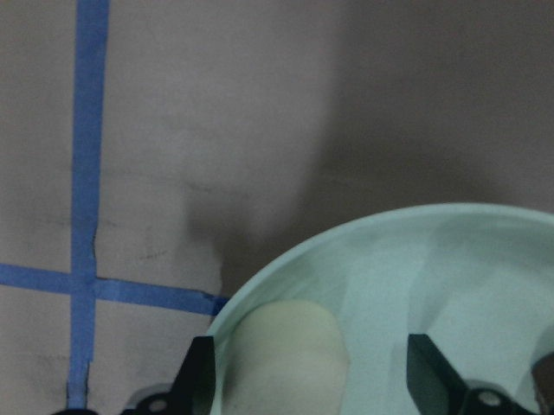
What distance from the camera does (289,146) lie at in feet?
0.480

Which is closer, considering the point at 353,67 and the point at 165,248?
the point at 353,67

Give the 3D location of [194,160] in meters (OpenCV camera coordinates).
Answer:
(-0.032, -0.017, 0.148)

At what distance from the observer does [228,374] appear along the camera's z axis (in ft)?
0.447

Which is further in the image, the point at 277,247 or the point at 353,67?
the point at 277,247

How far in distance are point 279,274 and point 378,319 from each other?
47 millimetres

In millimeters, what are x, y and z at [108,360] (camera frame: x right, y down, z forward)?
(-76, 68, 177)

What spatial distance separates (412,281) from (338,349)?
3.9 cm

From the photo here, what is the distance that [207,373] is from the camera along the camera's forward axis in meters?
0.135

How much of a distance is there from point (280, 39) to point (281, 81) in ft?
0.045

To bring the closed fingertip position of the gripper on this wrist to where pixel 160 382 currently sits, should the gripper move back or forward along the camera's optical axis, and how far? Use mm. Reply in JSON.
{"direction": "forward", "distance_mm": 20}

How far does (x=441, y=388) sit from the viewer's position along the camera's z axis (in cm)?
12.1

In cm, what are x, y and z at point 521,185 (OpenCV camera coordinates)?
(9.1, -0.8, 15.2)

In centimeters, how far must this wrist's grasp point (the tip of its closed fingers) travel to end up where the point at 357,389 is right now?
3.3

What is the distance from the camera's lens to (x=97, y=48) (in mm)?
135

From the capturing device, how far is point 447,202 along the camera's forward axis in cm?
15.4

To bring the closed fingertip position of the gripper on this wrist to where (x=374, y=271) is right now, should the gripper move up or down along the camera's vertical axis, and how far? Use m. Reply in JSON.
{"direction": "up", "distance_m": 0.035}

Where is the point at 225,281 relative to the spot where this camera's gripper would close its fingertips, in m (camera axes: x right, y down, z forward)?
(-0.034, -0.028, 0.003)

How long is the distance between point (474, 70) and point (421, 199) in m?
0.049

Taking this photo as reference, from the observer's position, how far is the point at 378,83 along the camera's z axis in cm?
14.0

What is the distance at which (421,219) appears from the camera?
0.139 metres

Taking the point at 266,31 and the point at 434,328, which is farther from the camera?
the point at 434,328

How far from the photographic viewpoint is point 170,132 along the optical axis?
0.144 m

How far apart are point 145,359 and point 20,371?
0.058 m
